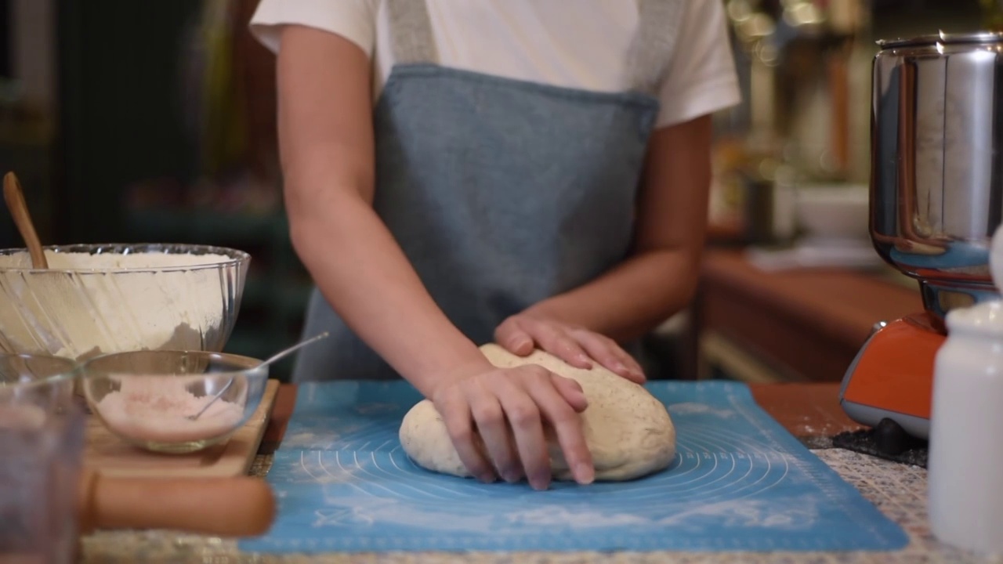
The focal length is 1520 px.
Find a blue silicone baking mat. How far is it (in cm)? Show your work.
Pixel: (651, 512)
Endpoints: (269, 477), (902, 532)
Size in pixels = √((902 - 269)² + (532 - 477)²) = 635 px
Physical size ≈ 50.7 cm
Distance = focal length · physical size / size in pixels = 1520 · 50.7 / 635 = 121.4 cm
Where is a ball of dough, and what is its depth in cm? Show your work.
Pixel: (605, 424)
Endpoints: (400, 427), (671, 424)
Size in pixels = √((671 - 400)² + (427 - 424)²) = 271 px
Physical size ≈ 23.1 cm
Distance = focal length · physical size / size in pixels = 1520 · 23.1 / 271 = 129.6 cm
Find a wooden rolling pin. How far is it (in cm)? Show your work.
Pixel: (175, 505)
Endpoints: (79, 500), (274, 507)
Size in pixels = √((274 - 79)² + (507 - 500)²) = 195 px
Physical size ≈ 13.5 cm
Distance = focal length · physical size / size in pixels = 1520 · 13.5 / 195 = 105.2 cm
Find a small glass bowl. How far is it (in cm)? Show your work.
Pixel: (172, 396)
Endpoints: (85, 395), (261, 396)
Size in pixels = √((261 - 85)² + (396 - 395)²) = 176 px
Physical size ≈ 14.1 cm
Distance = focal length · physical size / size in pixels = 1520 · 14.1 / 176 = 121.8 cm
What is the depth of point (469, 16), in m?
1.710
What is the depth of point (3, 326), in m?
1.353
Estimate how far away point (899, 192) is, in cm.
128.4
